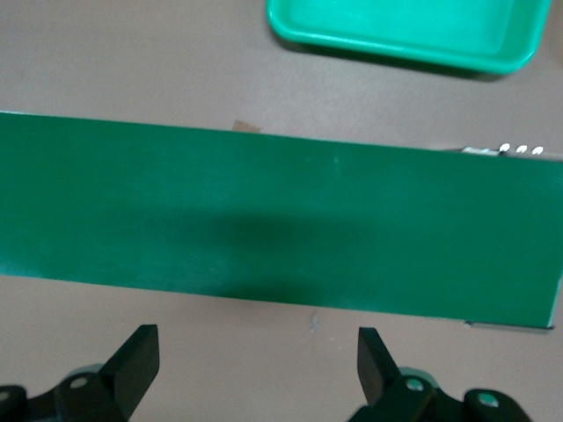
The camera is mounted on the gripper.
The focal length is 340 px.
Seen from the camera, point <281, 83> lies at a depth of 0.344 metres.
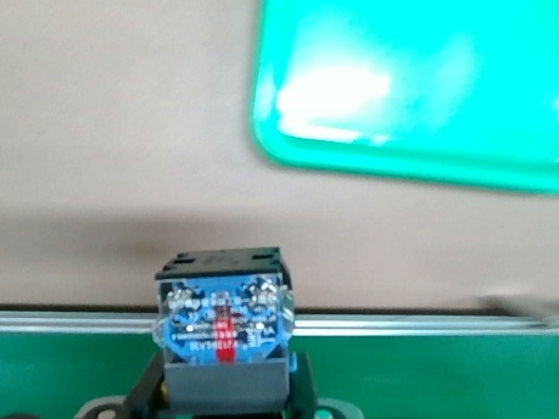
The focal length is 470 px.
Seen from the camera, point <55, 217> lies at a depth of 0.299 metres.
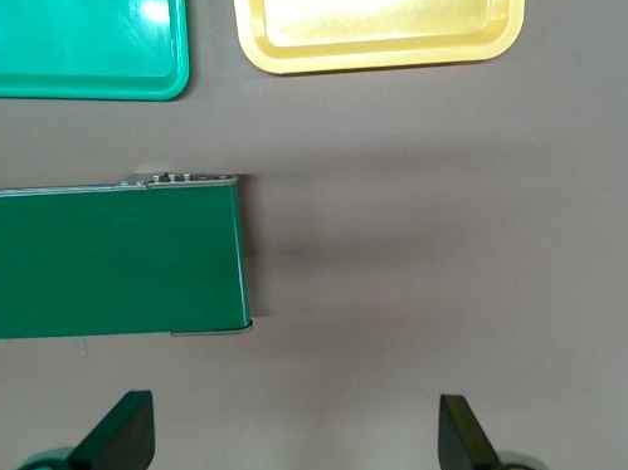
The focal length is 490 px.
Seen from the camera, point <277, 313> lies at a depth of 0.568 metres.
